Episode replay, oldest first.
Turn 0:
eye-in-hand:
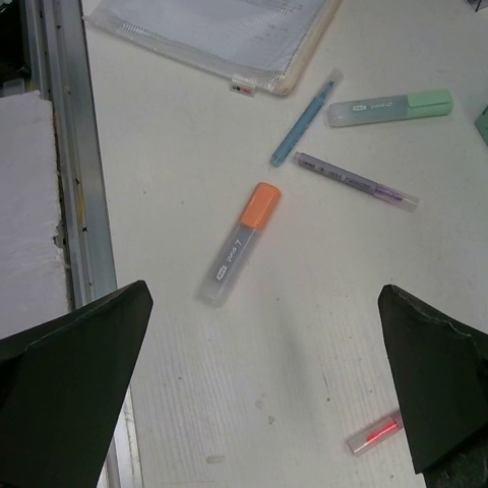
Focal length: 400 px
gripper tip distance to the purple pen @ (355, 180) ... 0.236 meters.
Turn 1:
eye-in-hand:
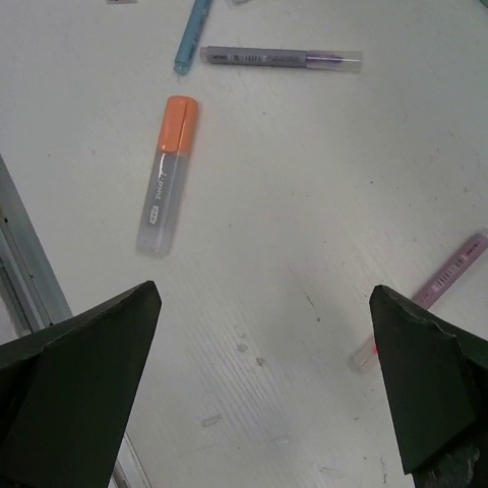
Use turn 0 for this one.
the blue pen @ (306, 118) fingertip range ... 0.269 meters.
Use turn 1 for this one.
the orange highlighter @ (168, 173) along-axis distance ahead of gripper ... 0.139 meters.
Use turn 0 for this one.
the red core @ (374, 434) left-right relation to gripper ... Right.
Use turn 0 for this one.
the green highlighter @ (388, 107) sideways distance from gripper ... 0.107 meters right.
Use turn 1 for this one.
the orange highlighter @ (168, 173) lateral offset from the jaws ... 0.075 meters left.
